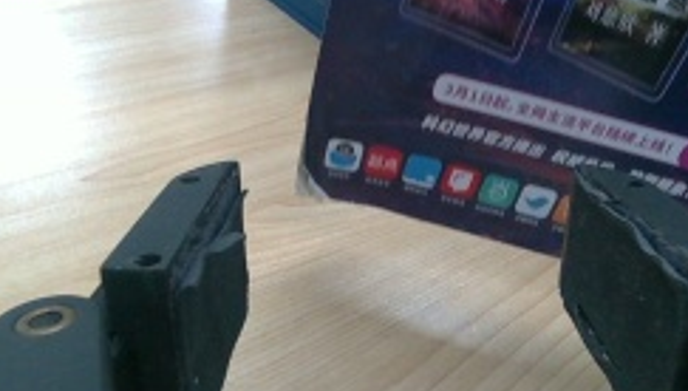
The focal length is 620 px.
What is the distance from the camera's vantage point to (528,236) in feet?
0.781

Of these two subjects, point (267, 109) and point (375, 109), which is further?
point (267, 109)

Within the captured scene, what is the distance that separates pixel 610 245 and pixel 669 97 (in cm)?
13.6

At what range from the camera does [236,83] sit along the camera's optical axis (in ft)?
1.206

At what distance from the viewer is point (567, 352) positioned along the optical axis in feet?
0.857

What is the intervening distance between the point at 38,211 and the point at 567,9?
220mm

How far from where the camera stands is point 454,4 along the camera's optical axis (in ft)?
0.643

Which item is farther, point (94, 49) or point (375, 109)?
point (94, 49)

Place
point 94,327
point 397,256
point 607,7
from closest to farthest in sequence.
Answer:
point 94,327 → point 607,7 → point 397,256

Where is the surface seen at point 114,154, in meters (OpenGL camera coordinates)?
(-0.109, 0.019, -0.299)

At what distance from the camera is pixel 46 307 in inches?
3.02

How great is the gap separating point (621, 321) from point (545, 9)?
0.432 ft

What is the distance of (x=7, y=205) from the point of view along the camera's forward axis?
0.858ft

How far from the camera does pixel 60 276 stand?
0.787 ft

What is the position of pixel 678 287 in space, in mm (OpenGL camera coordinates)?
(40, -11, -71)

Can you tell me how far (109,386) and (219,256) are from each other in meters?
0.029

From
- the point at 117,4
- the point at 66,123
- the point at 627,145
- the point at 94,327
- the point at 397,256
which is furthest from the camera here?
the point at 117,4

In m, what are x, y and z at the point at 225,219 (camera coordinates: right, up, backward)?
(-0.019, -0.004, -0.099)

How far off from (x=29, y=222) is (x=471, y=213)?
0.180m

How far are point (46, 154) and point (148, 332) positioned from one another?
0.242 m

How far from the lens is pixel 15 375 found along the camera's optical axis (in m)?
0.065

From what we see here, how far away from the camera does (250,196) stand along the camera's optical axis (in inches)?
11.66

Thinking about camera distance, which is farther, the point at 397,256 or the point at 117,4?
the point at 117,4
